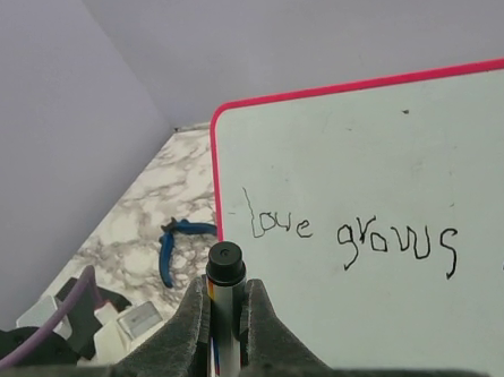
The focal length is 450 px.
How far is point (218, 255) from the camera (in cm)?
11.2
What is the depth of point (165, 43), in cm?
87.4
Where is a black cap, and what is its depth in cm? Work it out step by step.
Position in the image: (224, 267)
Opposite edges: (225, 241), (225, 285)
Apparent size = 285 − 241 = 44 px
True size ≈ 1.1 cm
Distance = focal length × true size ÷ apparent size = 450 × 1.1 ÷ 44 = 11.3 cm
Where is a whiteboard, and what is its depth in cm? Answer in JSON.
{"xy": [413, 214], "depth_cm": 30.1}
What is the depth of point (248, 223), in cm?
40.4
